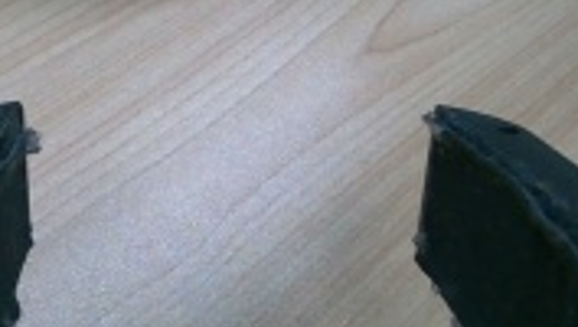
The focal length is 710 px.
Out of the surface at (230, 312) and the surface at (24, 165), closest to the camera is the surface at (24, 165).
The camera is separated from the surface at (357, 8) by 0.188 m.
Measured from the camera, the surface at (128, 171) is 0.153 m away.
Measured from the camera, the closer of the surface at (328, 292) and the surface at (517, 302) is the surface at (517, 302).
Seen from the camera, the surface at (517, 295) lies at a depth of 0.085 m.
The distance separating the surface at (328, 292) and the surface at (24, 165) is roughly 0.070 m.
